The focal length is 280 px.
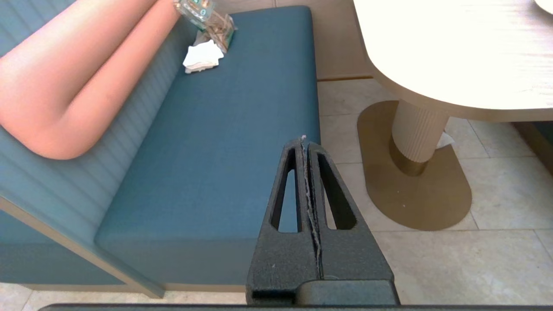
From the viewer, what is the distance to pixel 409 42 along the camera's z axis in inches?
16.51

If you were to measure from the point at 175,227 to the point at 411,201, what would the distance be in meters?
0.890

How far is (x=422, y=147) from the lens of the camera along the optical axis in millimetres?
1033

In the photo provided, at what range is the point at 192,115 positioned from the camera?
0.871 metres

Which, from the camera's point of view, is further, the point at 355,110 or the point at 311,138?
the point at 355,110

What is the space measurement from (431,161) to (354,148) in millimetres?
327

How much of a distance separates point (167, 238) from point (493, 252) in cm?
104.0

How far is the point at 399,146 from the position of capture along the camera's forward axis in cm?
112.5

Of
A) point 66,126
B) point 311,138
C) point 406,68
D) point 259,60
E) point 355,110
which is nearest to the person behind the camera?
point 406,68

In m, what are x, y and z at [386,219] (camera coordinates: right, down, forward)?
(0.418, 0.231, 1.064)

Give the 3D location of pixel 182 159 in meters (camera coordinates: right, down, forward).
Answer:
(-0.251, 0.002, 0.750)

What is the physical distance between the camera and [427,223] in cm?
103.1

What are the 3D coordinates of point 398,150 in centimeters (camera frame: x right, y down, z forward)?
(49.6, -3.2, 113.4)

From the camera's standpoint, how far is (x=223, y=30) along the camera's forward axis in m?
1.128

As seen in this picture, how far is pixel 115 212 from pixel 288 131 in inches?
18.65

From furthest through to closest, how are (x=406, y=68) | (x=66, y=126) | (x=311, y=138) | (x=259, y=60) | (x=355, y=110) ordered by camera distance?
(x=355, y=110), (x=259, y=60), (x=311, y=138), (x=66, y=126), (x=406, y=68)

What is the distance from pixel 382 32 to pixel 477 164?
1.025 m

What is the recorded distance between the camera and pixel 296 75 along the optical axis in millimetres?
932

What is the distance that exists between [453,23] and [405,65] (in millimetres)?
160

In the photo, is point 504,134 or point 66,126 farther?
point 504,134

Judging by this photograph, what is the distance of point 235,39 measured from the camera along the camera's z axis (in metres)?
1.179

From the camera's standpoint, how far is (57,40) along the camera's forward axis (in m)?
0.566
